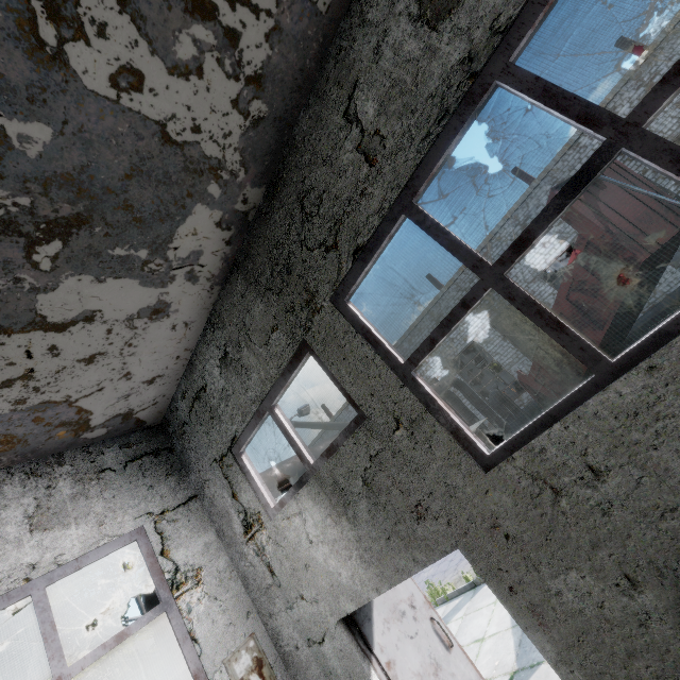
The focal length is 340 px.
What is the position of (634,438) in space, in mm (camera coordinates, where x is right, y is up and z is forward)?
(2188, -729, 2523)

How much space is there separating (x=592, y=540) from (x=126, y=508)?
6594 mm

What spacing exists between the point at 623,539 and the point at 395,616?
11.9ft

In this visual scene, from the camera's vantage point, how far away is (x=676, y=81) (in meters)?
2.25

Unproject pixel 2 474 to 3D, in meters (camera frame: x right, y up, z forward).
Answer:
(-5.24, -2.09, 5.28)

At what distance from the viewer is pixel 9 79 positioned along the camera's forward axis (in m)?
2.53

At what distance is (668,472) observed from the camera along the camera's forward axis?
2.43 metres

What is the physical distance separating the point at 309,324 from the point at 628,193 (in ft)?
32.3

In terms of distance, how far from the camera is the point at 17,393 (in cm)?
452

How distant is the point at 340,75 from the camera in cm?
375

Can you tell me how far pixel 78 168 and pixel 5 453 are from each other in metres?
4.67

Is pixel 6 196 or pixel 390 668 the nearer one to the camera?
pixel 6 196

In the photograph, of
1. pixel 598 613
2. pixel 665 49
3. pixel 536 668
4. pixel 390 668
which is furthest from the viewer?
pixel 665 49

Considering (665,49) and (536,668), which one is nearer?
(536,668)

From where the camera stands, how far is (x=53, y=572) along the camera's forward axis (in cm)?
484

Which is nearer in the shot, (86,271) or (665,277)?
(86,271)

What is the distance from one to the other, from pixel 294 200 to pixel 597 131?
3.08 metres

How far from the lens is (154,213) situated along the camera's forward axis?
3.92 m

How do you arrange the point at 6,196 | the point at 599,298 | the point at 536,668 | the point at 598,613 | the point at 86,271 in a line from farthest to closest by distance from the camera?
1. the point at 599,298
2. the point at 536,668
3. the point at 86,271
4. the point at 6,196
5. the point at 598,613

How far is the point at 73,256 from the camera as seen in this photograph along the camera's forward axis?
372 centimetres

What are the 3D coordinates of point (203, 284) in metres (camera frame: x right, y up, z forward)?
(-2.08, 0.85, 5.17)

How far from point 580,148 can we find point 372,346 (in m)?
25.5

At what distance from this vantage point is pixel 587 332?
9531 millimetres
